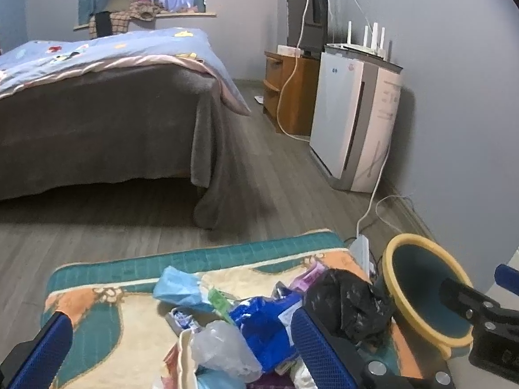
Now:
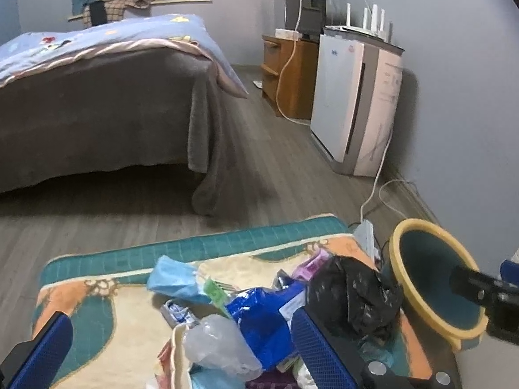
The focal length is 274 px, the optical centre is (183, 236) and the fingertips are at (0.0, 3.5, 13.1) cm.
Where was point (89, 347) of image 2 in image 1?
[97, 350]
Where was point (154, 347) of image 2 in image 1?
[160, 351]
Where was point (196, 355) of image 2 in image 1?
[203, 356]
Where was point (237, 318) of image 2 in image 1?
[240, 324]
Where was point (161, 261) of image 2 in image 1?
[167, 271]
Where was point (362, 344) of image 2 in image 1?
[356, 349]
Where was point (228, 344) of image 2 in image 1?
[232, 347]
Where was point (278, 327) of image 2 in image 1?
[278, 332]
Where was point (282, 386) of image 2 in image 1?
out of view
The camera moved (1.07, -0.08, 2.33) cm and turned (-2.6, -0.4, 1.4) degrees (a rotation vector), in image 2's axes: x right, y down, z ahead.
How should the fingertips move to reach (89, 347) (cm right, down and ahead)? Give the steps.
Match in image 1: (97, 350)
Lens distortion: too large to triangulate
Depth ≈ 30.0 cm
Right of the camera ≈ -11.5 cm
Down from the camera ≈ 13.5 cm
From the fingertips = (right, down, depth) - fingertips = (-11.5, 13.5, 30.0) - (0.0, 3.5, 13.1) = (-11.5, 10.0, 16.9) cm
Is that point where the fingertips would close? no
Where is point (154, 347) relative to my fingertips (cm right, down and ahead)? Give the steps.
Match in image 1: (160, 351)
Lens distortion: small
Without the rotation = (160, 351) rotated by (2.6, 0.4, -1.4) degrees = (165, 337)
Disparity in x = 165 - 154 = 11 px
Pixels from centre = 165 - 183 = -18 px
Depth = (focal length * move right - pixels from centre * move ahead) / disparity = (274 * 1.07 - (-18) * 2.33) / 11 = (293.18 - (-41.94)) / 11 = 335.12 / 11 = 30.5 cm
Right of the camera ≈ -3.4 cm
Down from the camera ≈ 13.2 cm
From the fingertips = (right, down, depth) - fingertips = (-3.4, 13.2, 30.5) - (0.0, 3.5, 13.1) = (-3.4, 9.7, 17.4) cm
Is that point where the fingertips would close? no
